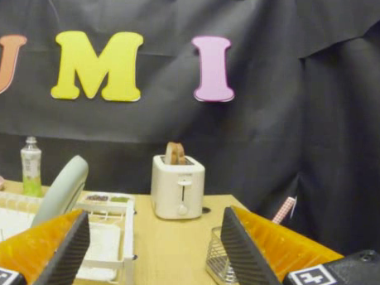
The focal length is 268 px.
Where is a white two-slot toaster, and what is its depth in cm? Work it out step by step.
Position in the image: (177, 186)
Edge pixels: (152, 186), (203, 189)
Size in pixels = √((203 − 152)² + (189 − 186)²) = 51 px
True size ≈ 13.2 cm
Distance = focal length × true size ÷ size in pixels = 268 × 13.2 ÷ 51 = 69.4 cm
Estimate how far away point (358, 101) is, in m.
0.676
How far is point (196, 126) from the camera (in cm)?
101.7
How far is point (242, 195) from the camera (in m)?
1.007
